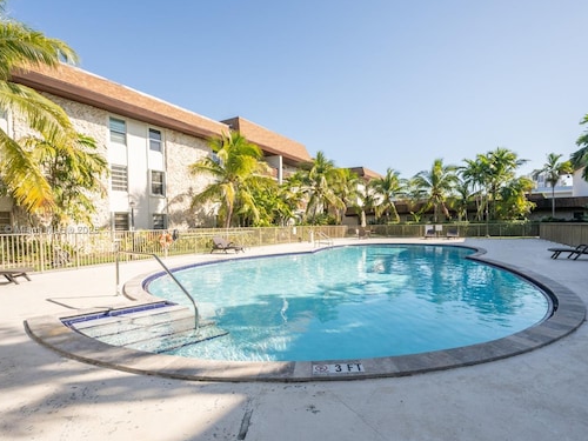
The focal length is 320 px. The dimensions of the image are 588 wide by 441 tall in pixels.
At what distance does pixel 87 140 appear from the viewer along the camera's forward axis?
597 inches

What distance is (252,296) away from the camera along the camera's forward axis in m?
8.97

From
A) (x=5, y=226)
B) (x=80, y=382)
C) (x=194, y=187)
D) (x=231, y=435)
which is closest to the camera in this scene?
(x=231, y=435)

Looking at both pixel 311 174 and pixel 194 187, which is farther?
pixel 311 174

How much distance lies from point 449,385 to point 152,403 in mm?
2757

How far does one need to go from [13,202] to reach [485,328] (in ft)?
57.2

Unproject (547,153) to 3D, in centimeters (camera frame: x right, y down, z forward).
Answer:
(3335, -880, 3966)

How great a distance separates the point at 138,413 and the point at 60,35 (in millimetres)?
11991

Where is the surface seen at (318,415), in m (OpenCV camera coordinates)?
(0.21, 1.60, 2.59)

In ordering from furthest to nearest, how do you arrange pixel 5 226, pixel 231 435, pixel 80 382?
pixel 5 226, pixel 80 382, pixel 231 435

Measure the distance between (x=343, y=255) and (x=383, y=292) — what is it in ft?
29.8

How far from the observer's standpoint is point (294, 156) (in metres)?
31.6

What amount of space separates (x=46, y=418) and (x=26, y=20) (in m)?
10.6

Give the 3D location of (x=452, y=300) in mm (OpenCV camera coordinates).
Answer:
(4135, 2084, 7981)

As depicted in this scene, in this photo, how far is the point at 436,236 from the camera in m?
27.1

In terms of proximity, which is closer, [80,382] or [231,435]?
[231,435]

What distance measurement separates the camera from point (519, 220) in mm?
29261

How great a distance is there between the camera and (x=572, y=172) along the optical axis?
3415 cm

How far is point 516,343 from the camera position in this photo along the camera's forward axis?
376cm

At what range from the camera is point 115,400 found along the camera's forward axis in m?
3.05

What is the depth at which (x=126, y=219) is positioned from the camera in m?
18.9

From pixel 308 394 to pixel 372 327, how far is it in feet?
12.2

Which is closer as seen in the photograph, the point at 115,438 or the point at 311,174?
the point at 115,438
